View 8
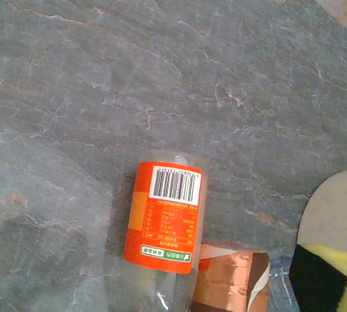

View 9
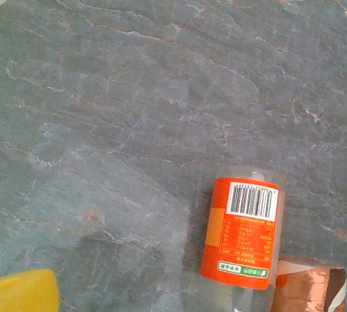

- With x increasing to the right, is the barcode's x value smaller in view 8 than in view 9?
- yes
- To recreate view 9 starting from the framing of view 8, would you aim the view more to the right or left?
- left
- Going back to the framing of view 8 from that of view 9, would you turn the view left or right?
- right
